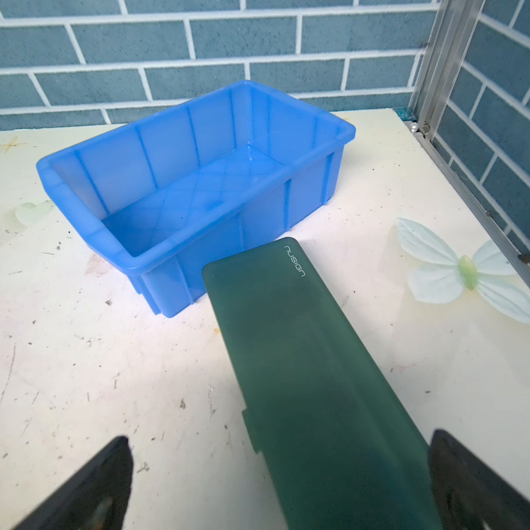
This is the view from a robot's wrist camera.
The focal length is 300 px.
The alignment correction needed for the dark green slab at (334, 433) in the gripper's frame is 3 cm to the right and 4 cm down.
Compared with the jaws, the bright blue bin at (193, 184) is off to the left.
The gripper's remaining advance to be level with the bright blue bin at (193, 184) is 23 cm.
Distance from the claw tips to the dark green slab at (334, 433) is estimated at 6 cm.
